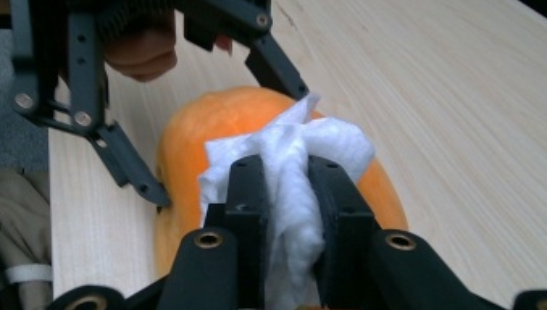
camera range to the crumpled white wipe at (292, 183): 9.0 centimetres
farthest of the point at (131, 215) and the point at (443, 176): the point at (443, 176)
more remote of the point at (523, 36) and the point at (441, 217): the point at (523, 36)
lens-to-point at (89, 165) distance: 25.5 centimetres
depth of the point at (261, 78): 17.6 centimetres
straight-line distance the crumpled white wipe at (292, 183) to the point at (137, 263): 16.6 centimetres
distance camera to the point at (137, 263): 21.4 centimetres
